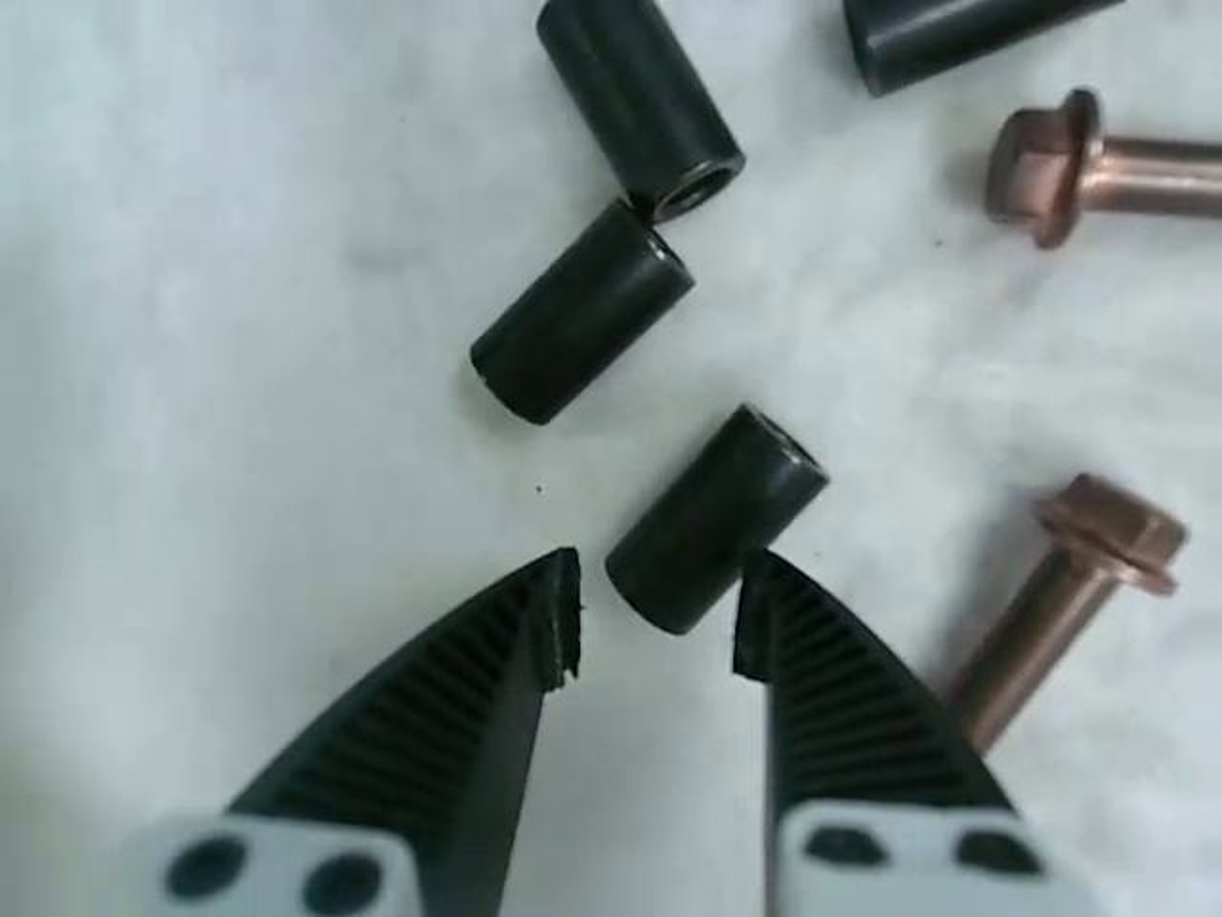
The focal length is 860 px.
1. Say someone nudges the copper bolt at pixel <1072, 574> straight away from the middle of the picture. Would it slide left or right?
right
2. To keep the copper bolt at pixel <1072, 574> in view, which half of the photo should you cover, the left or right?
left
